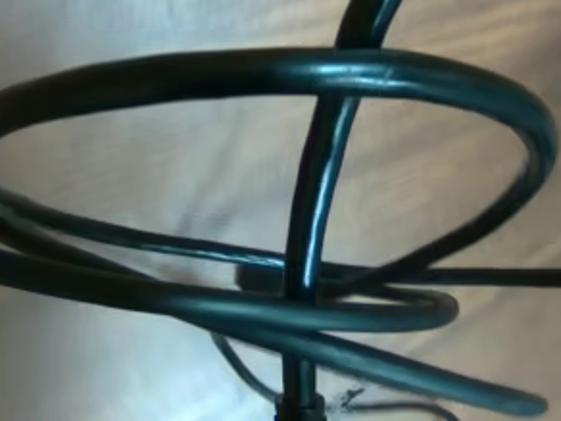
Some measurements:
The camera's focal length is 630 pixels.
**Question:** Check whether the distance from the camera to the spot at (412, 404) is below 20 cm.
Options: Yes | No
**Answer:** No

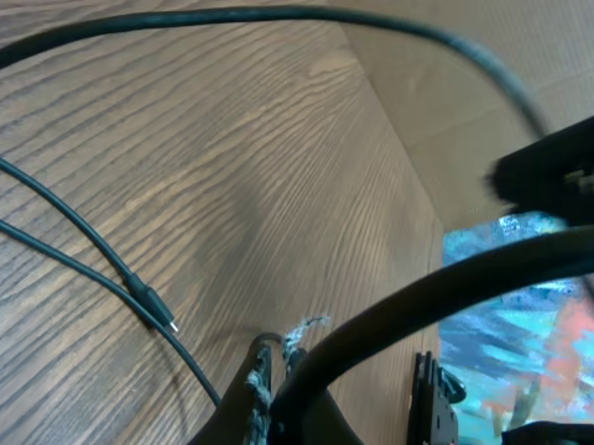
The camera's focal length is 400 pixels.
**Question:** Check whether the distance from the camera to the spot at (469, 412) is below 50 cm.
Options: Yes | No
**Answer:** No

